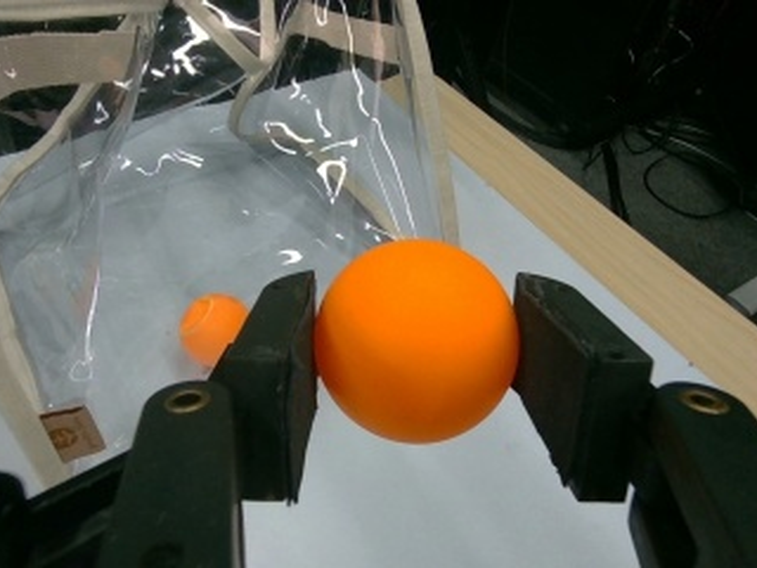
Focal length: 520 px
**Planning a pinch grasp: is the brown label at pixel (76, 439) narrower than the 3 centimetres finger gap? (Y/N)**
Y.

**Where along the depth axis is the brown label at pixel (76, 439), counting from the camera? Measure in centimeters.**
Close to 22.6 centimetres.

